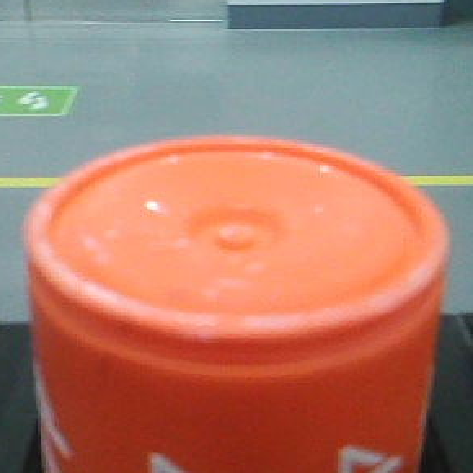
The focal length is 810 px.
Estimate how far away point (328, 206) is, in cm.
8.5
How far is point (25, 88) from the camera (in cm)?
297.7
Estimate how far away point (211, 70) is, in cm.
313.4
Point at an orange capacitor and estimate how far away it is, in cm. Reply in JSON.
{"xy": [235, 325], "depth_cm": 7.1}
